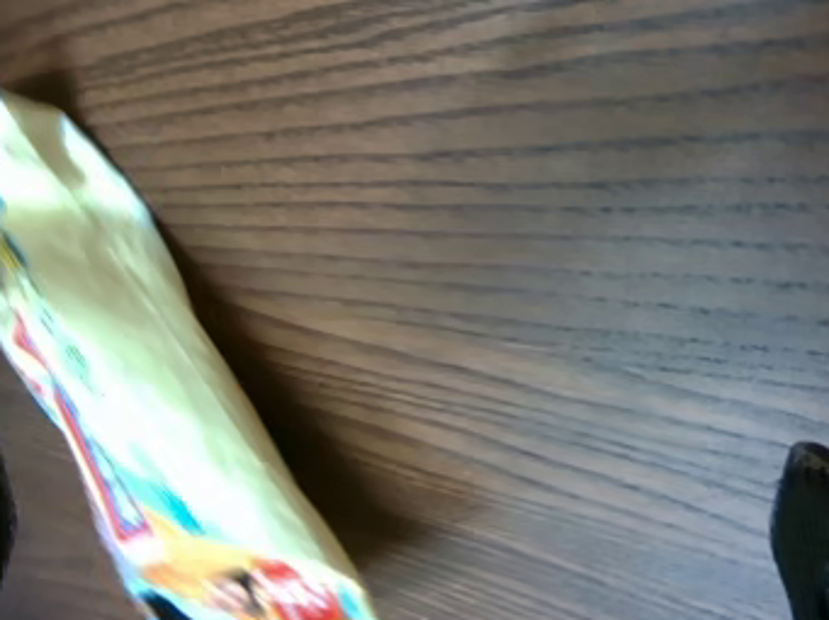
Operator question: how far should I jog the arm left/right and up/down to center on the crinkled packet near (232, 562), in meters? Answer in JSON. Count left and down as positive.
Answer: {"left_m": 0.05, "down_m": 0.14}
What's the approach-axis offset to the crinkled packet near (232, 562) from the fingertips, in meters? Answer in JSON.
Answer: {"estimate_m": 0.10}
